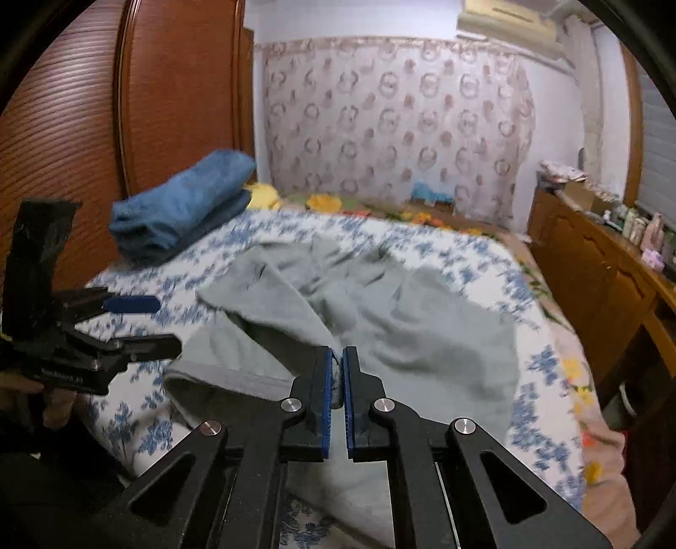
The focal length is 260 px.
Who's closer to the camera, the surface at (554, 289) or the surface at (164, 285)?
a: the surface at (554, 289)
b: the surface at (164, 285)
b
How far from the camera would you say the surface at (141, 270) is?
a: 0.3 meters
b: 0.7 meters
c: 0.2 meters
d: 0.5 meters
a
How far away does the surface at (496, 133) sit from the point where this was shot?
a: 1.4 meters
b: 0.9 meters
a
